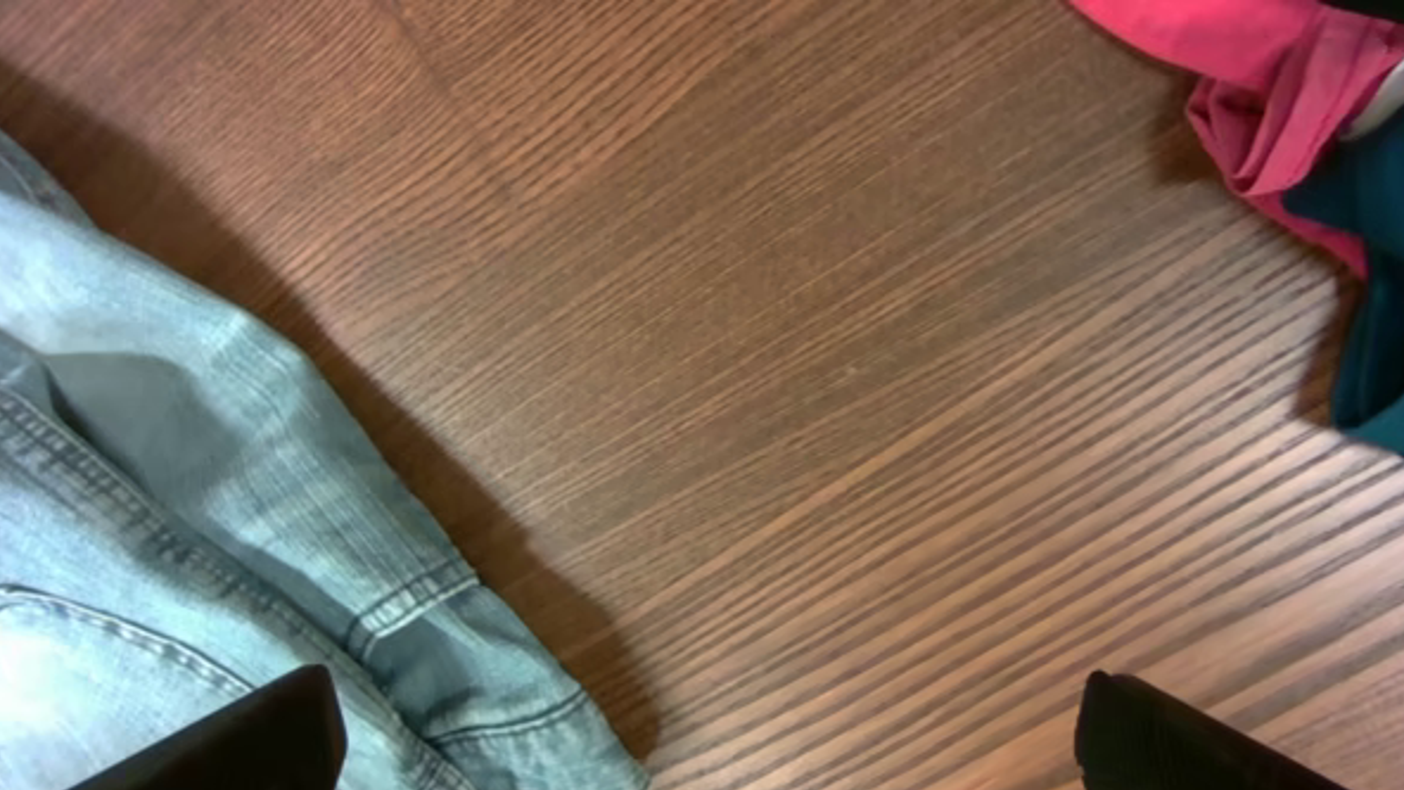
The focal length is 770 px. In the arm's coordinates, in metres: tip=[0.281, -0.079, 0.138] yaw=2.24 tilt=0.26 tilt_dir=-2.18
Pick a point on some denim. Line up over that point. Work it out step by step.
Denim: pixel (214, 549)
Where the gripper would land: (764, 451)
Error right in the picture ≈ -0.169 m
Error up in the picture ≈ -0.030 m
Picture right, in the arm's axes = (cos(yaw), sin(yaw)) = (cos(2.24), sin(2.24)) = (-0.620, 0.784)
Picture up, in the arm's axes = (-sin(yaw), cos(yaw)) = (-0.784, -0.620)
Move = error right × picture right + error up × picture up = -0.169 × (-0.620, 0.784) + (-0.030) × (-0.784, -0.620) = (0.128, -0.114) m
Target = tip + move = (0.281, -0.079) + (0.128, -0.114) = (0.409, -0.193) m
Length of the move = √(0.128² + (-0.114)²) = 0.171 m
Lined up before moving (within 0.02 m)? 0.171 ≥ 0.02, so no
